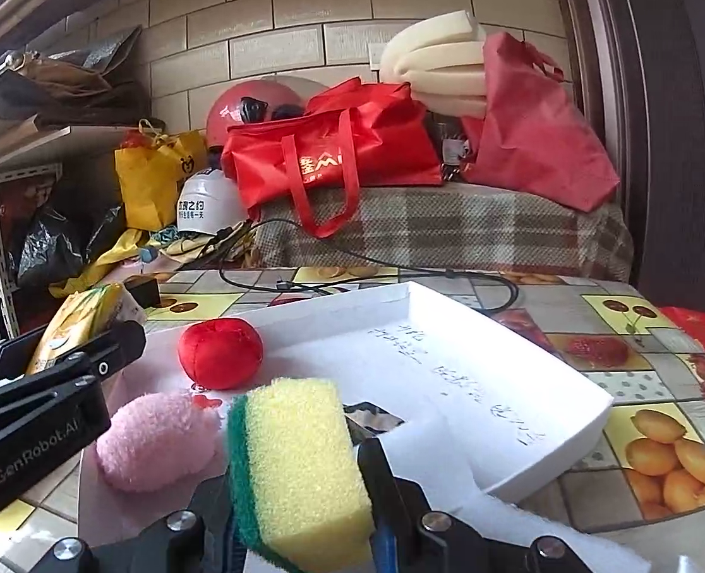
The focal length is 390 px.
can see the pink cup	no
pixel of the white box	column 470, row 387
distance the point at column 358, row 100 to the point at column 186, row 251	49 centimeters
